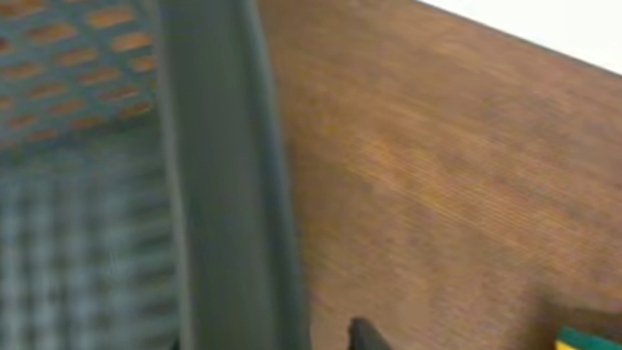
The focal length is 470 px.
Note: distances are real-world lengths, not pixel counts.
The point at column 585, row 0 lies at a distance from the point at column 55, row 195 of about 40.2 cm.
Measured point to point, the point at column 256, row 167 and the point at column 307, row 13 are 35.1 cm apart.
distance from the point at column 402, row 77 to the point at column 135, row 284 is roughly 25.7 cm
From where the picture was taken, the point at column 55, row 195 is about 36.3 cm away.
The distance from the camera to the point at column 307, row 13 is 38.9 cm.
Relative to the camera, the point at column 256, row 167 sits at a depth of 6.4 cm.
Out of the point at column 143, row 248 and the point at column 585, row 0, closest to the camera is the point at column 585, row 0.
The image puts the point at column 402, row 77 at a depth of 36.6 cm.
